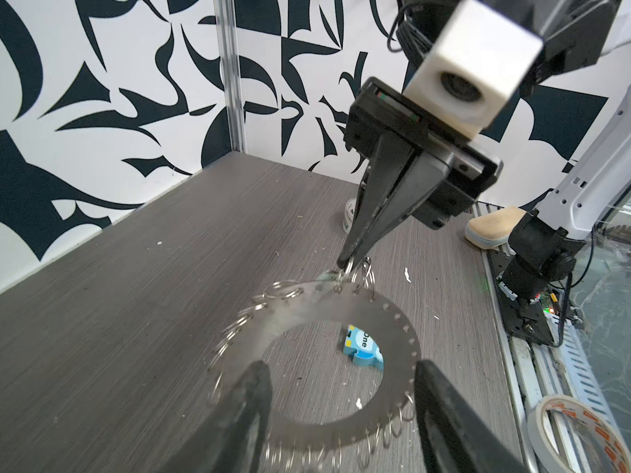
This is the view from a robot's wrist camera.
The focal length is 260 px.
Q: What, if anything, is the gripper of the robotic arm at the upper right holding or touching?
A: It is holding the edge of a pale, translucent-looking ring with small loops along its rim.
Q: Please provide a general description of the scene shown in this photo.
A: A robotic arm with a white camera-like module reaches in from the upper right over a brown wood-grain table, its gripper at a pale ring-shaped object with a fringed edge. A small blue item lies on the table, and a roll of tape is at the lower right. Panels with a bold dark and white pattern stand behind the table, and two blurred dark gripper fingers appear at the bottom of the view.
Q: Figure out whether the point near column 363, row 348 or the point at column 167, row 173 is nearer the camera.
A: Pretty sure it's the point near column 363, row 348.
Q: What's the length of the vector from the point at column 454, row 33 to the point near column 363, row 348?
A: It comes to 34.4 cm.
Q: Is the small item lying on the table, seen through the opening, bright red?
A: No, the small item is blue with some white on it.
